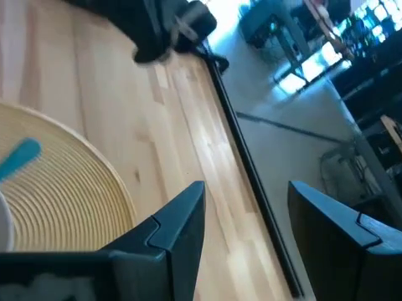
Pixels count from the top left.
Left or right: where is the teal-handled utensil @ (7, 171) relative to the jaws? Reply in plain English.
Compared with the jaws, the teal-handled utensil @ (7, 171) is off to the left.

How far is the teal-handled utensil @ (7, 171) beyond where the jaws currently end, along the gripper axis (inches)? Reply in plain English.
The axial distance from the jaws to the teal-handled utensil @ (7, 171) is 5.2 inches.

